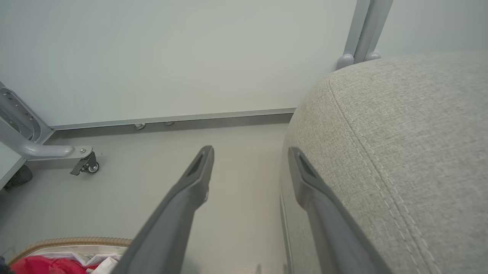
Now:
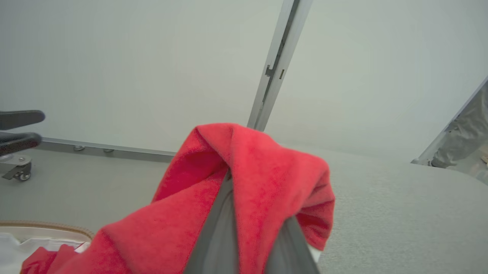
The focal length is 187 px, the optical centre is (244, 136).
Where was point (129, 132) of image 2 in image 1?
[181, 96]
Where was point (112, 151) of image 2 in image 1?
[173, 124]
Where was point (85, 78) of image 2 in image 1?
[107, 33]
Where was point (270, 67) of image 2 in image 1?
out of view
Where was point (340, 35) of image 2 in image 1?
out of view
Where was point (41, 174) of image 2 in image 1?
[108, 162]
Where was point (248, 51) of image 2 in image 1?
out of view
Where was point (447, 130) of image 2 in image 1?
out of view
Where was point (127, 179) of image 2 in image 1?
[195, 153]
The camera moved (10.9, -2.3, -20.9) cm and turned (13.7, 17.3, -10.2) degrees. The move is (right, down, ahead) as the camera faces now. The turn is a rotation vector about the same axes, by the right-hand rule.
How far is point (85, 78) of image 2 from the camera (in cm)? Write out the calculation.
In image 1: (107, 33)
Lens distortion: too large to triangulate
Depth ≈ 56.4 cm
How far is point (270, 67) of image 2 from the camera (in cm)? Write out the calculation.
In image 1: out of view, so can't triangulate
Depth ≈ 63.1 cm
